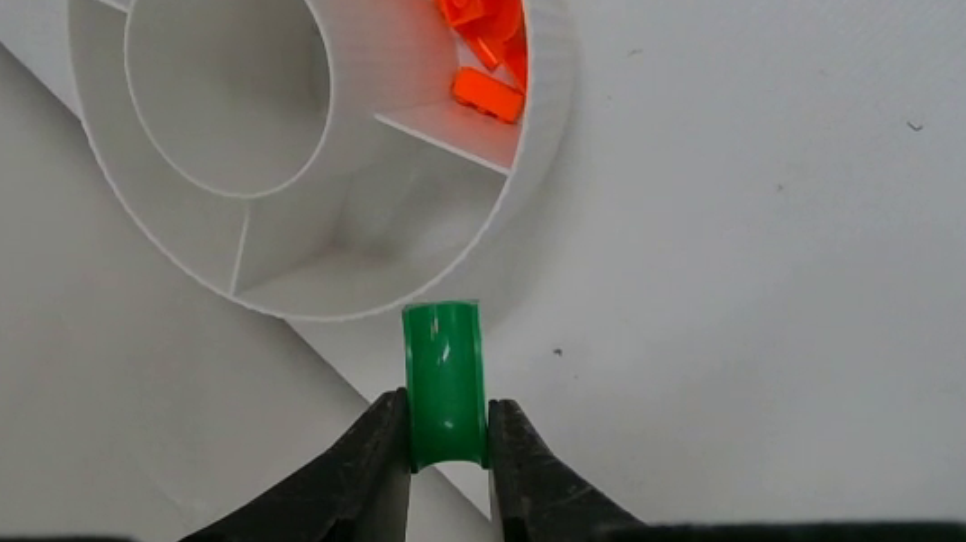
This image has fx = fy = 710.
(1) Ranking the round white container at (x=264, y=54) and the small green plastic brick at (x=444, y=335) by distance from the camera, which comes out farther?
[1] the round white container
[2] the small green plastic brick
Solution: 1
(2) How wide is the small green plastic brick at (x=444, y=335), so I know how far to open the claw?
Solution: 0.6 inches
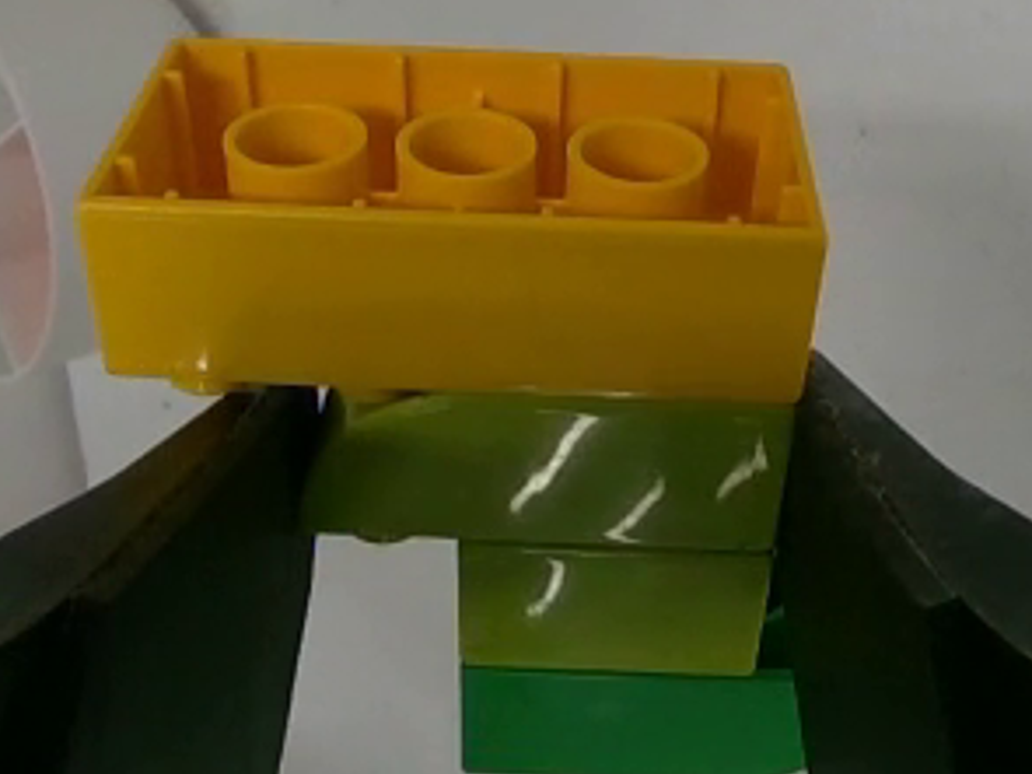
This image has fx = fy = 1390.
(3) How wide is the yellow-orange lego at (x=362, y=218), so I know how far to open the claw?
[1] 3.3 inches
[2] 2.1 inches
[3] 1.3 inches
[4] 5.1 inches
Solution: 3
